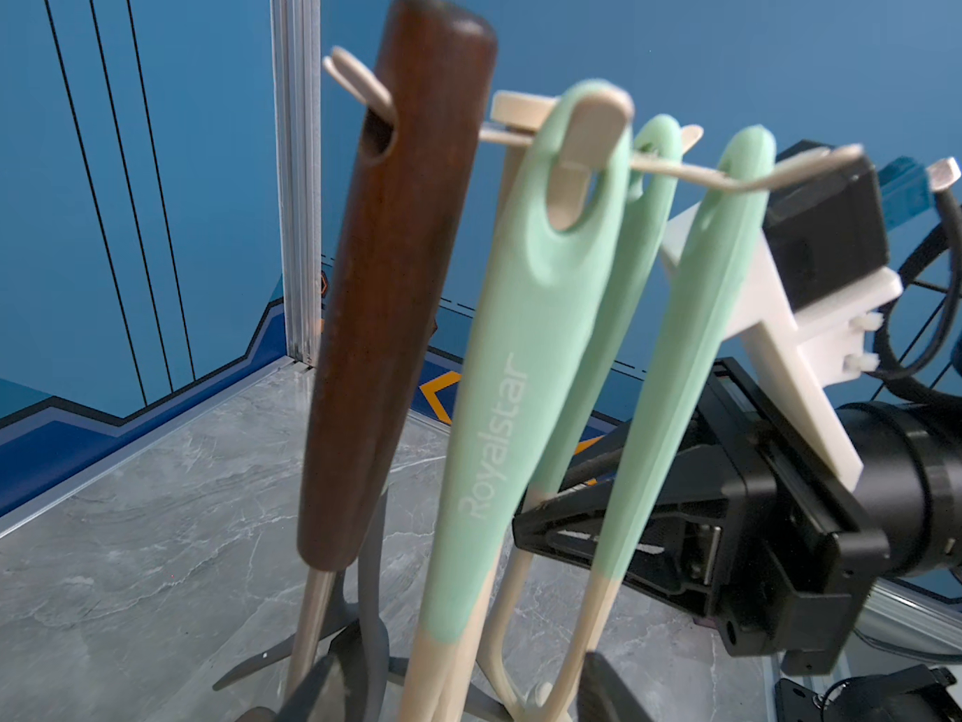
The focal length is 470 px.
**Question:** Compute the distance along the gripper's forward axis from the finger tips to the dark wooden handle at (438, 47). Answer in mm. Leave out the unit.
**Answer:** 18

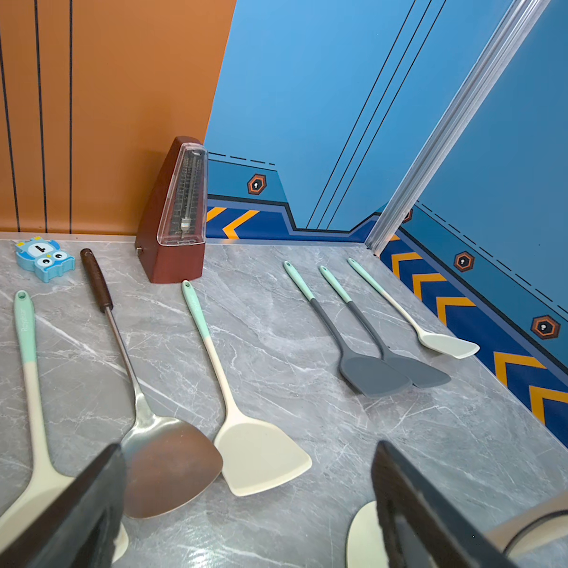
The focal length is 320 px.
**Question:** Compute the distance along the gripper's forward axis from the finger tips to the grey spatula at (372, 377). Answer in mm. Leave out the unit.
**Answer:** 305

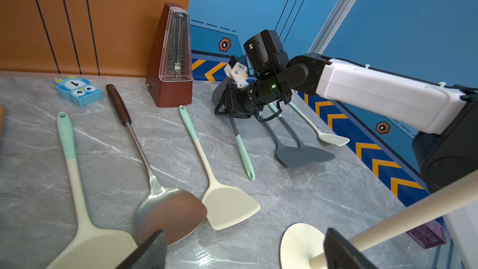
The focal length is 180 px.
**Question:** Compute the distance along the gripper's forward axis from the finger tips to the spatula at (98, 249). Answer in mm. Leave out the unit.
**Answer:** 76

